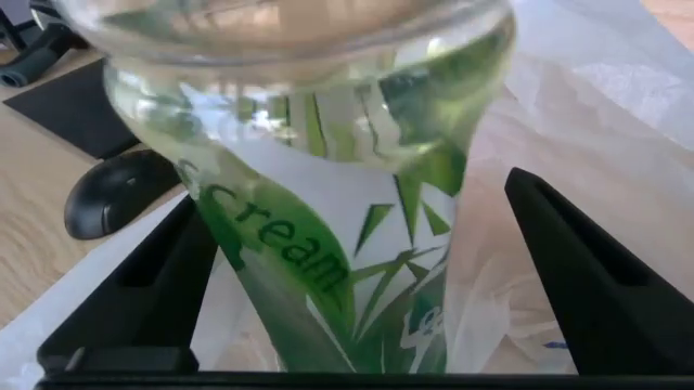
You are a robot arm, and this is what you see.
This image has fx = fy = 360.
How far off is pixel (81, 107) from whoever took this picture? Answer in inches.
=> 12.4 in
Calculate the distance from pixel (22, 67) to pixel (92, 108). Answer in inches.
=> 7.5 in
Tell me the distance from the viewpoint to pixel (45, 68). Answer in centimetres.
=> 42.5 cm
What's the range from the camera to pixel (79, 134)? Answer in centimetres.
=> 28.7 cm
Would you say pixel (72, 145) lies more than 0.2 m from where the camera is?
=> Yes
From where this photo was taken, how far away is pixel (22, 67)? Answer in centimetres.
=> 40.5 cm
